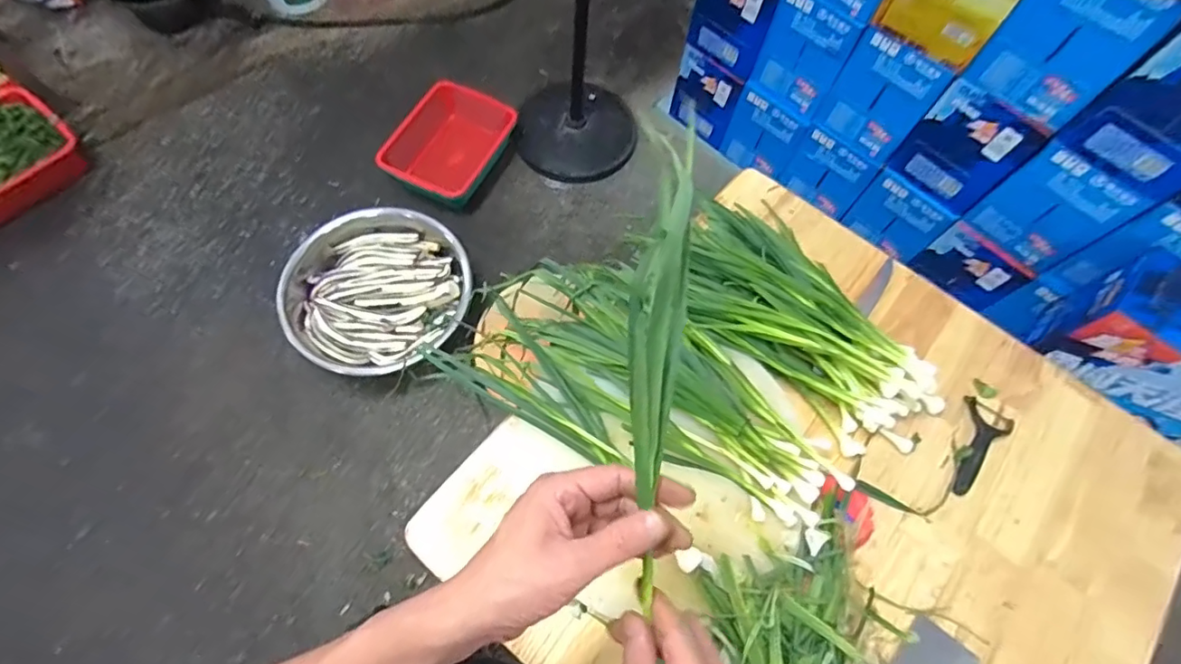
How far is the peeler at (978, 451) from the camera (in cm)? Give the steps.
Endpoints: (975, 395), (960, 496)
Real size ≈ 13.7 cm
Apparent size = √((975 - 960)² + (496 - 395)²) = 102 px
Focal length ≈ 550 px
Distance = focal length × real size / apparent size = 550 × 13.7 / 102 = 73.9 cm
